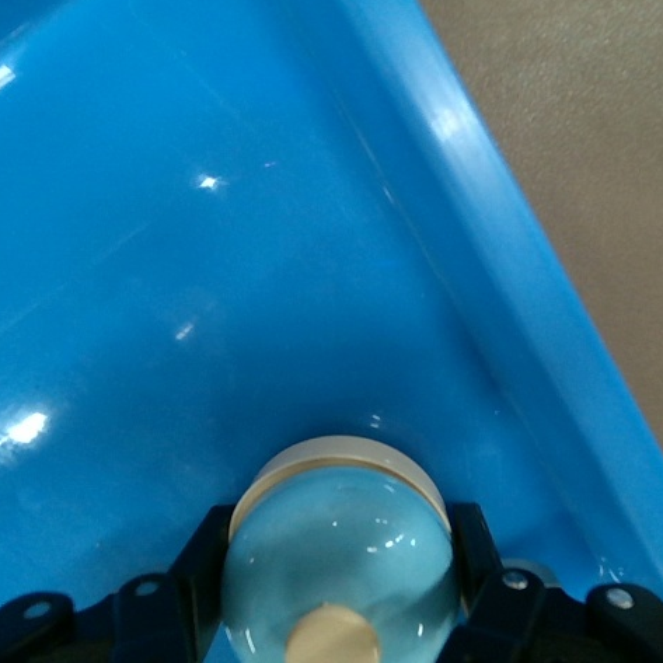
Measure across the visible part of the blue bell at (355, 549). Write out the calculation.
True size ≈ 5.3 cm
Edges: (227, 549), (453, 549)
Size in the image = 453 - 227 = 226 px
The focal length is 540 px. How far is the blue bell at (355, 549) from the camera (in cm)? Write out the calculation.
Distance = focal length · true size / size in the image = 540 · 5.3 / 226 = 12.7 cm
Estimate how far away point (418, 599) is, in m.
0.119
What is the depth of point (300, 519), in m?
0.121
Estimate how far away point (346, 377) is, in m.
0.154
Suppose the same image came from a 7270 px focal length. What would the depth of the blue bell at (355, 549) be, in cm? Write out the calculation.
Distance = focal length · true size / size in the image = 7270 · 5.3 / 226 = 170.5 cm
